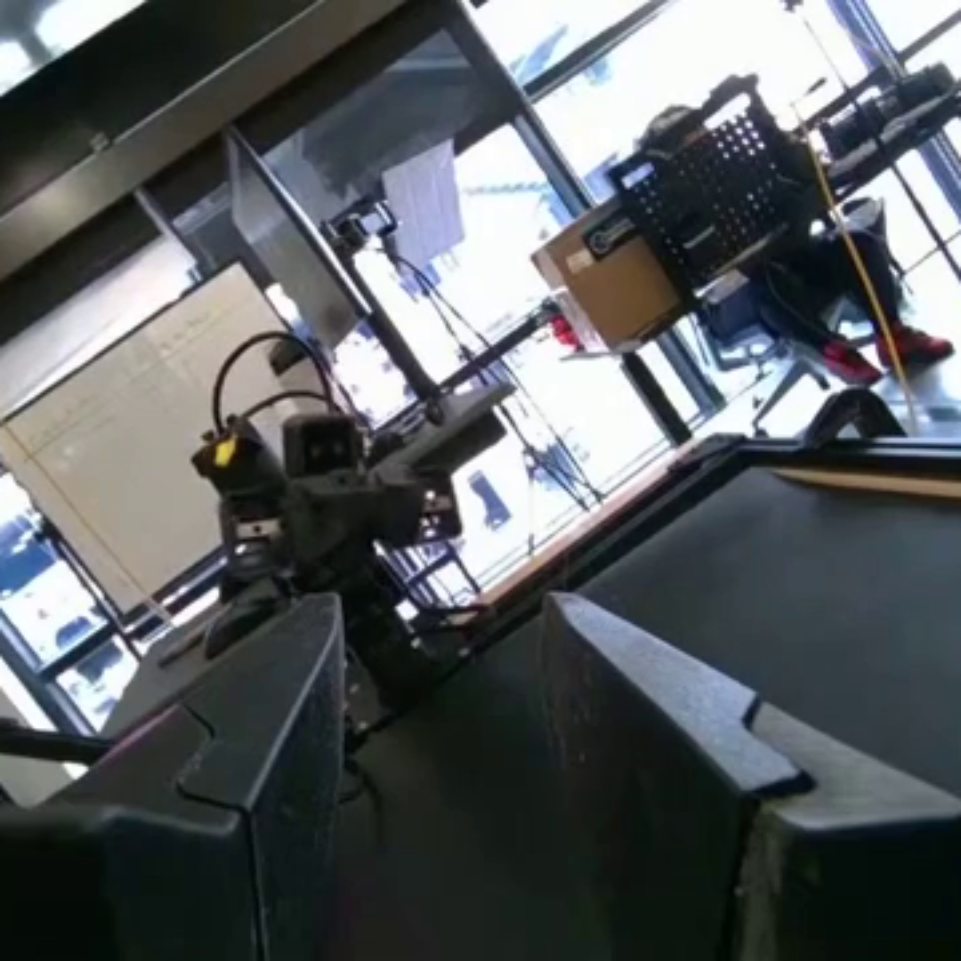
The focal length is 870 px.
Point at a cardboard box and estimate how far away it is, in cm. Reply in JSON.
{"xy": [607, 278], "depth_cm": 238.5}
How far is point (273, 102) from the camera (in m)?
3.700
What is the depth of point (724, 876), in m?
0.063
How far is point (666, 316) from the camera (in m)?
2.370
